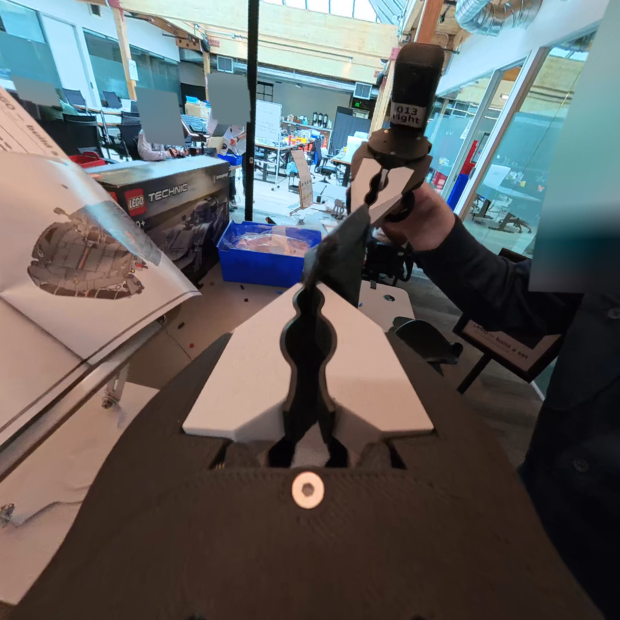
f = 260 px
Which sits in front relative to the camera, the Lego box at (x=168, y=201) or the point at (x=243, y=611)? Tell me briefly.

Pretty sure it's the point at (x=243, y=611).

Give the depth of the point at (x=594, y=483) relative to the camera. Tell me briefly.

It's about 10.1 in away.

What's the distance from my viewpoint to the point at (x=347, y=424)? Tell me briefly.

About 2.7 in.

